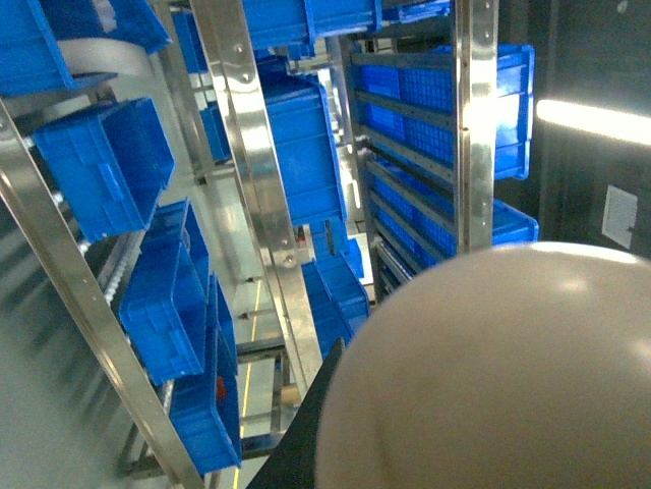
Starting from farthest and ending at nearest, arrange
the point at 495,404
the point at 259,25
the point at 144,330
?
1. the point at 144,330
2. the point at 259,25
3. the point at 495,404

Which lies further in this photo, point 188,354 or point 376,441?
point 188,354

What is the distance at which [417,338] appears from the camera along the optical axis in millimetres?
72

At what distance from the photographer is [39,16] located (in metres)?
0.862

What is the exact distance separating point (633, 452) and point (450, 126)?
1.301 m

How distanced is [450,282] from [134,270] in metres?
1.368

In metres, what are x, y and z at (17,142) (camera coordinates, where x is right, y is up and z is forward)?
(-0.724, 0.254, 0.925)

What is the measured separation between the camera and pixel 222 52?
896mm

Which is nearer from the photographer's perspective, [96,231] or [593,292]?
[593,292]

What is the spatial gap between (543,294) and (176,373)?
4.695 ft

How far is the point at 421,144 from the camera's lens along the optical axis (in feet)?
5.009

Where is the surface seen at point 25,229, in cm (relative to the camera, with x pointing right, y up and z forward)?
(-76.0, 5.9, 99.7)

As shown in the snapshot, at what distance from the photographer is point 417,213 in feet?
5.633

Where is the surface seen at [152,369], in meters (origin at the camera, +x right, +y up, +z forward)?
(-0.590, -0.374, 1.313)

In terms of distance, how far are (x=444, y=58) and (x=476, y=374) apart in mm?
1360

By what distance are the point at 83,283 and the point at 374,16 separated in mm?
1022

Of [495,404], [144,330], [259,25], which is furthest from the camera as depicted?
[144,330]

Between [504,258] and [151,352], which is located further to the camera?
[151,352]

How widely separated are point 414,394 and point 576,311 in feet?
0.098

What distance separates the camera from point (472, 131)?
3.751 ft

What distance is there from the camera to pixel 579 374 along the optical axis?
0.197 ft

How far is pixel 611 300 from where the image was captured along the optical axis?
6.6 centimetres

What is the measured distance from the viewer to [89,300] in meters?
1.118
